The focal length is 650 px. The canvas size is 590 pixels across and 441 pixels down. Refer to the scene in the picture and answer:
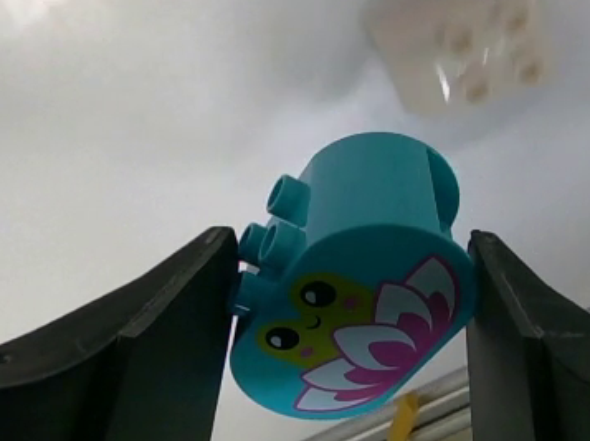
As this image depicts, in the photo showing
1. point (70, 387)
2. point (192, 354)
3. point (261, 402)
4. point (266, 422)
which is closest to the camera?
point (70, 387)

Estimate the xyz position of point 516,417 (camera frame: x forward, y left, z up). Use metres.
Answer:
(0.085, -0.029, -0.026)

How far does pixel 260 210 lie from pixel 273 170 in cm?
1.8

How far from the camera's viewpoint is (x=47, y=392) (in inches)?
2.70

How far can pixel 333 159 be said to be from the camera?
0.144 meters

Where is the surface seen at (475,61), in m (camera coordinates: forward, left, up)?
(0.183, -0.053, 0.046)

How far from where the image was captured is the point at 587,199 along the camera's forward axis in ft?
0.759

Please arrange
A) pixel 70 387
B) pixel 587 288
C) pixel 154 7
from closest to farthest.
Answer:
pixel 70 387, pixel 154 7, pixel 587 288

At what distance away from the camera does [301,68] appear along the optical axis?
8.16 inches

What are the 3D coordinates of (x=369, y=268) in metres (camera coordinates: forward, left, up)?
(0.119, -0.014, -0.009)

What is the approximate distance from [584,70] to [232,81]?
116 mm

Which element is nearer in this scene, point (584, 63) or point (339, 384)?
point (339, 384)

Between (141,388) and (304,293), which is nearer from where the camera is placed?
(141,388)

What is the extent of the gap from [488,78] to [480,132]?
0.035 metres

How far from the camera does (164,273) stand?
0.117m

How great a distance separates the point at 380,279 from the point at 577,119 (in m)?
0.132

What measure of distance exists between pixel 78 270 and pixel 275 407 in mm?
140

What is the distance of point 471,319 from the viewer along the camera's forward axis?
0.123 metres

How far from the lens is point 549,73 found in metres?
0.204

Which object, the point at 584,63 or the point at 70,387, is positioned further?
the point at 584,63

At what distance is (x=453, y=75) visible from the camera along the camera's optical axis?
0.186 metres

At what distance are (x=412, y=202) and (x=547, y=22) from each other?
11.0cm

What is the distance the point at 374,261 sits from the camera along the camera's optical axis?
0.387 feet
